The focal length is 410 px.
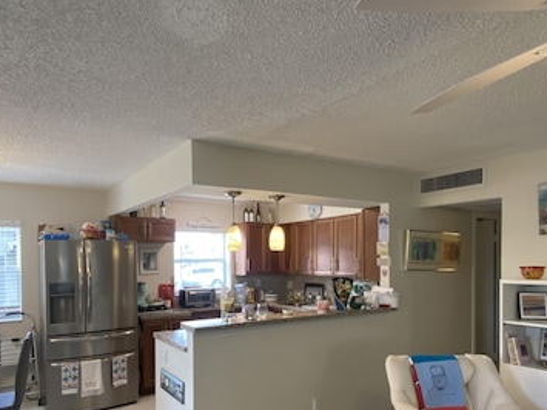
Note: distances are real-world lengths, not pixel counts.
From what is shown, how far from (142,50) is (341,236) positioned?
4143 millimetres

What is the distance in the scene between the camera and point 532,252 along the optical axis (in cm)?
384

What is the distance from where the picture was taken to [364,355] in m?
4.13

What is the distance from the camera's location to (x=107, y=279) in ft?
14.7

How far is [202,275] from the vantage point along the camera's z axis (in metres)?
6.32

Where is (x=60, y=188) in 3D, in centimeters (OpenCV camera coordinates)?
(-280, -21, 518)

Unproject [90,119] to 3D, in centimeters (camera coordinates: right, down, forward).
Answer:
(-121, -56, 261)

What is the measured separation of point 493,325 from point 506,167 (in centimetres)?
244

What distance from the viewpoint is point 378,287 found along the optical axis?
4.58 m

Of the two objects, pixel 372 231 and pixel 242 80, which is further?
pixel 372 231

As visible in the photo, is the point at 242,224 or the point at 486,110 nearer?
the point at 486,110

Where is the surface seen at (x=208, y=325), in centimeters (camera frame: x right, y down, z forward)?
(-52, 94, 317)

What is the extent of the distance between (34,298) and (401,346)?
436 cm

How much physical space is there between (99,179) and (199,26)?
3.60 meters

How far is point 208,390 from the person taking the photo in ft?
10.1

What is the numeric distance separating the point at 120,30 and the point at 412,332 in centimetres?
419

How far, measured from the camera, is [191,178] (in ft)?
10.3

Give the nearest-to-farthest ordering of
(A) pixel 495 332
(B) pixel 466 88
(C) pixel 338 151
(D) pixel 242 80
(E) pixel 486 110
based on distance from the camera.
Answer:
(B) pixel 466 88, (D) pixel 242 80, (E) pixel 486 110, (C) pixel 338 151, (A) pixel 495 332

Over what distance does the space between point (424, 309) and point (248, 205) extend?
3.01 meters

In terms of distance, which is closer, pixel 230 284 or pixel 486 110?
pixel 486 110

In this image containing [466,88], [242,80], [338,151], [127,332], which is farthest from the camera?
[127,332]

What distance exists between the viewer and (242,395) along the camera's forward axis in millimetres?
3258

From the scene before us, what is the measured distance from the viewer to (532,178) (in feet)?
12.7
